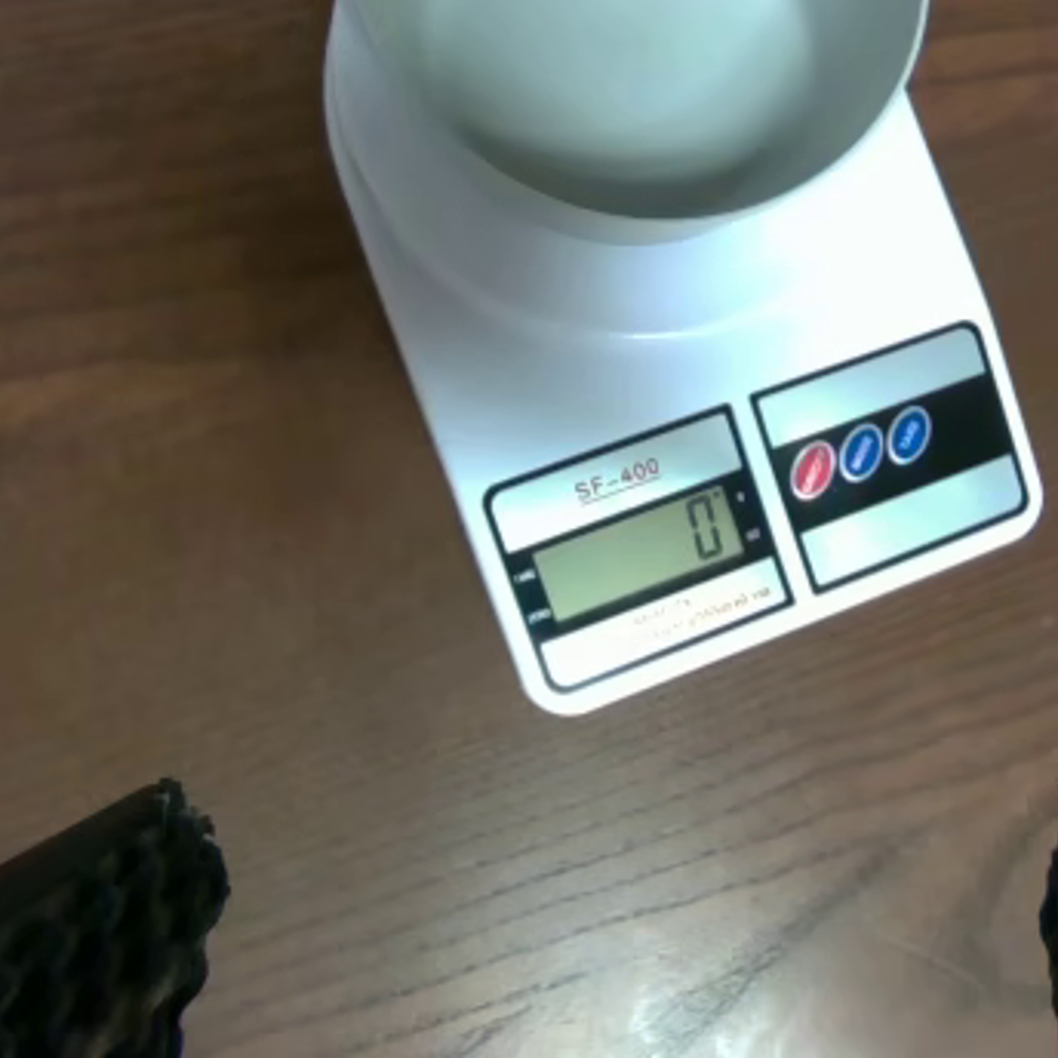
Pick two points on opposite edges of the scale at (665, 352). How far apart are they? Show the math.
Actual size: about 15.0 cm
Edges: (409, 369), (936, 180)
Size in the image = sqrt((936 - 409)^2 + (369 - 180)^2) = 560 px
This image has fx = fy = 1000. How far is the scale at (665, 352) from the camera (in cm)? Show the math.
Distance from the camera = focal length * actual size / size in the image = 1000 * 15.0 / 560 = 26.8 cm
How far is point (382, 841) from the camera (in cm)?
25.7
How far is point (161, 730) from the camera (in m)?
0.251
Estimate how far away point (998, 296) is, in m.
0.297
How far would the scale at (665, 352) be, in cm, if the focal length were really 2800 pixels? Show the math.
Distance from the camera = focal length * actual size / size in the image = 2800 * 15.0 / 560 = 75.0 cm
